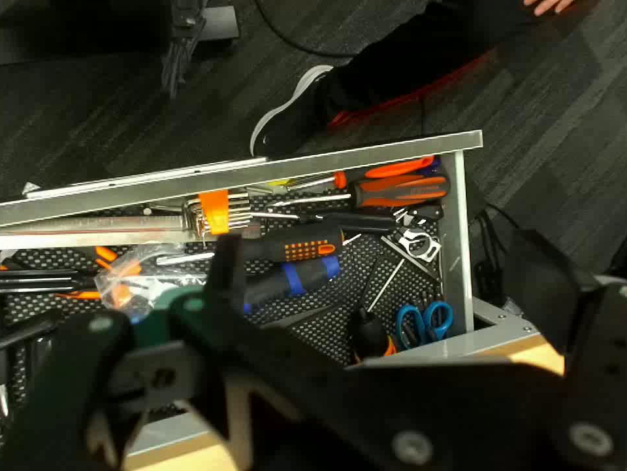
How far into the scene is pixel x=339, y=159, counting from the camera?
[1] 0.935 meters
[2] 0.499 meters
[2]

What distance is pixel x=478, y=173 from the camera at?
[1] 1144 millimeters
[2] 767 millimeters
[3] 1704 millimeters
[3]

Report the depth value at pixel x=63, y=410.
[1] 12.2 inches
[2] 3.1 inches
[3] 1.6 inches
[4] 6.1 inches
[2]

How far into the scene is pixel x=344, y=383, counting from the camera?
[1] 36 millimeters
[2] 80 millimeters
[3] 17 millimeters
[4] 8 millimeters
[2]

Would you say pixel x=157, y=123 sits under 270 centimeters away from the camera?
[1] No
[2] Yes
[2]

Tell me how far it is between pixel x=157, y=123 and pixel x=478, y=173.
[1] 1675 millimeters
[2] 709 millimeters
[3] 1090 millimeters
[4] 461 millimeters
[3]

